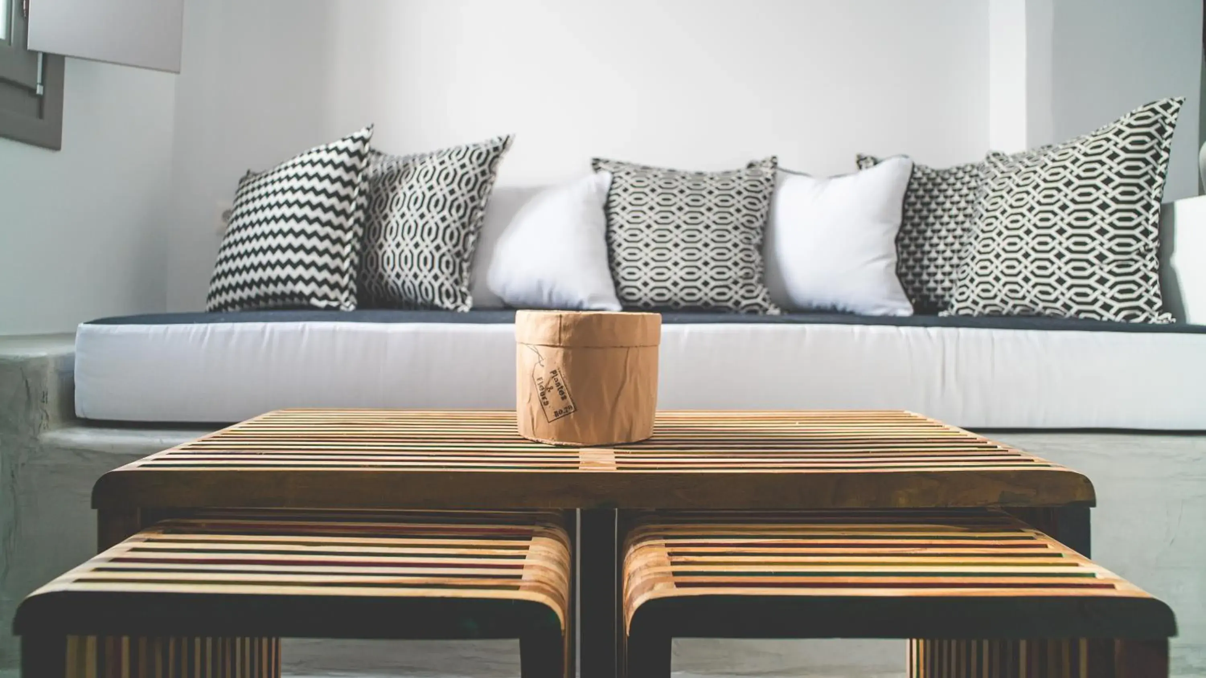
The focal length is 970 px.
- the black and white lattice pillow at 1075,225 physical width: 0.5 meters
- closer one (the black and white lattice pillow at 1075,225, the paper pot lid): the paper pot lid
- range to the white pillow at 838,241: 2.3 meters
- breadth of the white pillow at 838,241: 0.4 meters
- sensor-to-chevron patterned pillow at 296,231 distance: 2.2 meters
